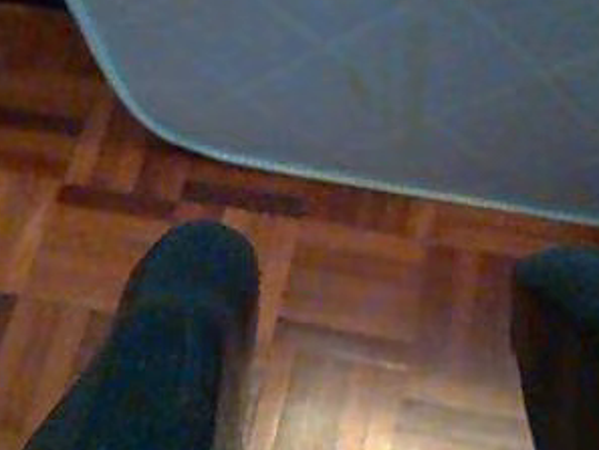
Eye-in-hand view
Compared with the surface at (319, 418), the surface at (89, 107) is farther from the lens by 6.1 inches.
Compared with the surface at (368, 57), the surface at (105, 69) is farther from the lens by 4.0 inches.
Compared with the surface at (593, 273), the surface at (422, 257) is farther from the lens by 25.3 inches.
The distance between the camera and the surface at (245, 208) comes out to 30.1 inches.
